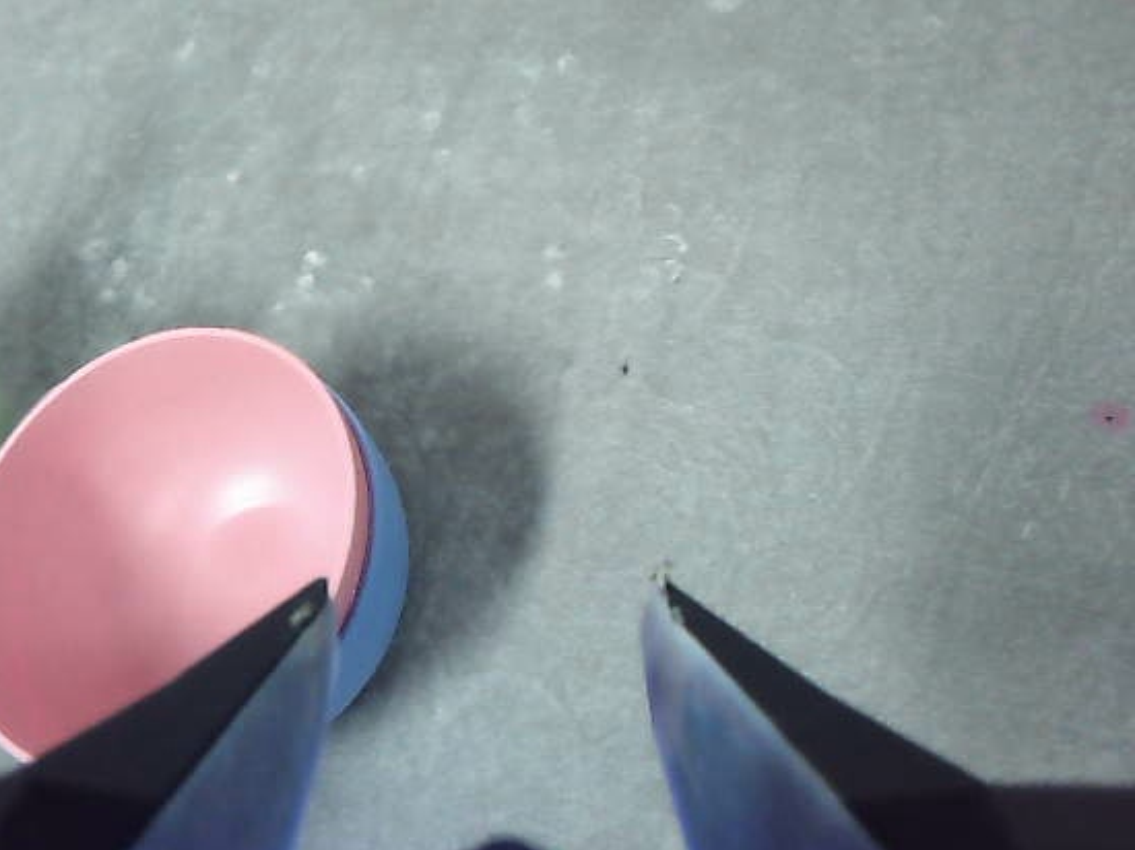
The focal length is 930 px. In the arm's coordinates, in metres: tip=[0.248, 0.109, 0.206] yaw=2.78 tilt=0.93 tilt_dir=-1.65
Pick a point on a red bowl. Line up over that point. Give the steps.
Red bowl: at (157, 518)
Spot straight below the gripper: (699, 792)
Gap right in the picture ≈ -0.199 m
Gap up in the picture ≈ 0.105 m
Picture right, in the arm's axes = (cos(yaw), sin(yaw)) = (cos(2.78), sin(2.78)) = (-0.935, 0.354)
Picture up, in the arm's axes = (-sin(yaw), cos(yaw)) = (-0.354, -0.935)
Move = gap right * picture right + gap up * picture up = -0.199 * (-0.935, 0.354) + 0.105 * (-0.354, -0.935) = (0.149, -0.169) m
Goal = tip + move = (0.248, 0.109) + (0.149, -0.169) = (0.397, -0.060) m
Length of the move = sqrt(0.149^2 + (-0.169)^2) = 0.225 m
Lined up before the move (within 0.02 m)? 0.225 >= 0.02, so no
